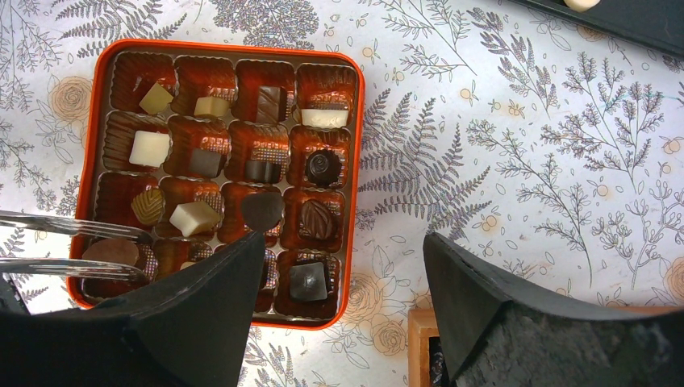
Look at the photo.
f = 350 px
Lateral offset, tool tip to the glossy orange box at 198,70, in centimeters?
10.9 cm left.
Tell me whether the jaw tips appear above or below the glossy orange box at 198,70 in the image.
Below.
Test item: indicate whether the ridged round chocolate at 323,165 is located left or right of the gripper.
Left.
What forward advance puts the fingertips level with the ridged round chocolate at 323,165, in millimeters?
107 mm.
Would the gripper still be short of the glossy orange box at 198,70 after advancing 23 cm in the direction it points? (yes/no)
No.
